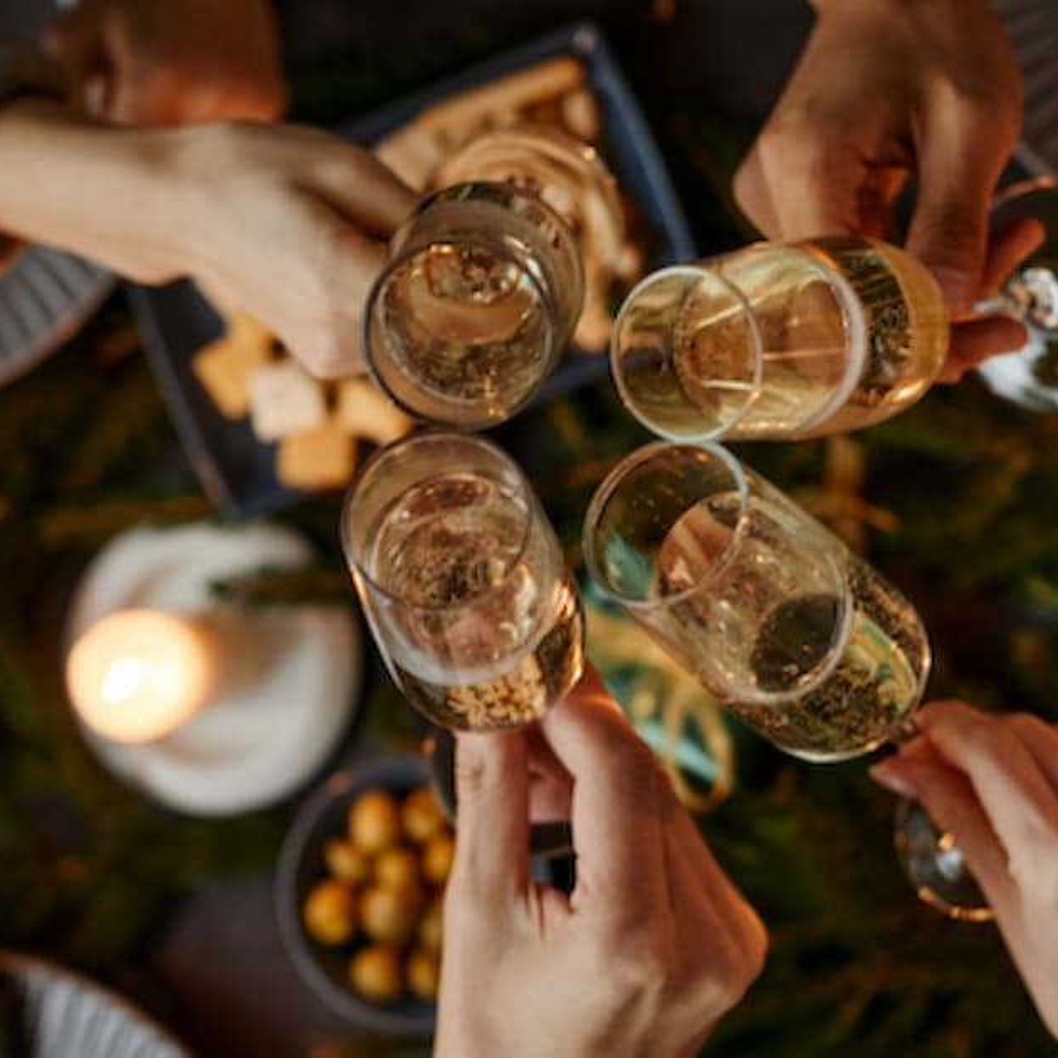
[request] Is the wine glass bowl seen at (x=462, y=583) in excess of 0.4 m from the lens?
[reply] yes
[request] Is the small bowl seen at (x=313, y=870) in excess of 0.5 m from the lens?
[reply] yes
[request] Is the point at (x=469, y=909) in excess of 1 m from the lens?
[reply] no
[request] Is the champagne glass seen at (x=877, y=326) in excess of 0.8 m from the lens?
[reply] no
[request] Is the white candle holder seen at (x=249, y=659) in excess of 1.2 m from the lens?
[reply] no
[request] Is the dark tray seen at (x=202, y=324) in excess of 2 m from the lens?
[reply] no
